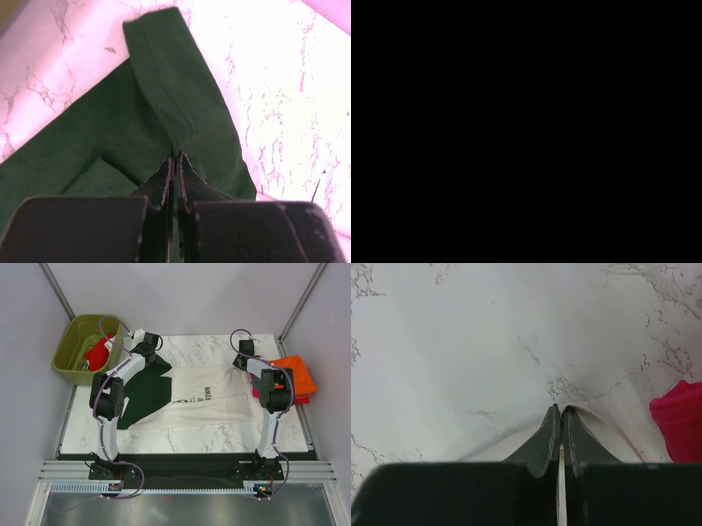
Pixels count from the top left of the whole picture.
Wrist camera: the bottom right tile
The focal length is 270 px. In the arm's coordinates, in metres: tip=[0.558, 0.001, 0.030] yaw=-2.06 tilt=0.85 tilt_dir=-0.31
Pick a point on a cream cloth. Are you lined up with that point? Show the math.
Cream cloth: at (607, 433)
Where the gripper would land if lowered vertically: (567, 410)
Error right in the image ≈ 0.024 m
Error up in the image ≈ -0.013 m
Image right, in the arm's axes = (cos(yaw), sin(yaw)) = (cos(-2.06), sin(-2.06)) = (-0.470, -0.883)
Image up, in the arm's axes = (-sin(yaw), cos(yaw)) = (0.883, -0.470)
Move = error right × image right + error up × image up = 0.024 × (-0.470, -0.883) + (-0.013) × (0.883, -0.470) = (-0.023, -0.015) m
New position = tip + move = (0.558, 0.001) + (-0.023, -0.015) = (0.535, -0.014) m
Length of the move = √((-0.023)² + (-0.015)²) = 0.027 m
Lined up (within 0.02 m)? 0.027 ≥ 0.02, so no
